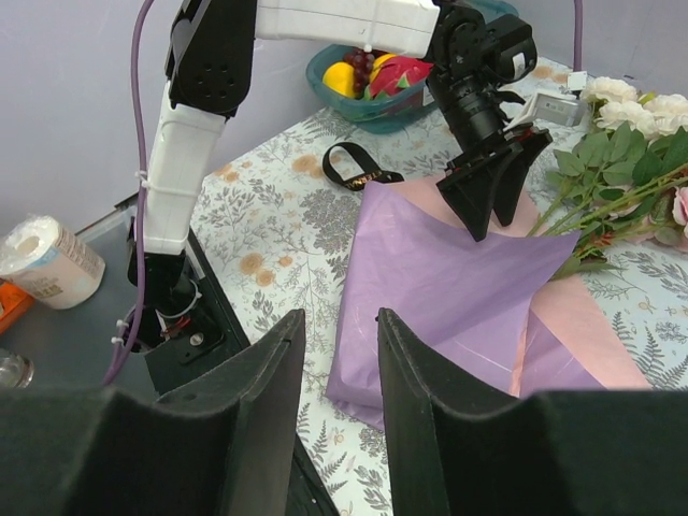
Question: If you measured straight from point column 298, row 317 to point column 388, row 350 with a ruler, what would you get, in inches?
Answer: The distance is about 1.3 inches.

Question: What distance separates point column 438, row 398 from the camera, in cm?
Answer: Point column 438, row 398 sits about 7.2 centimeters away.

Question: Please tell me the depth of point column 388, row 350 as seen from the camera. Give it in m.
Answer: Maybe 0.110 meters.

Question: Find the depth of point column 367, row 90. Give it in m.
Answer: About 0.741 meters from the camera.

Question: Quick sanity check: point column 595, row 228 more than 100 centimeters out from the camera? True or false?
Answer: False.

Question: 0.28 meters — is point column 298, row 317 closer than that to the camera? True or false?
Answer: True.

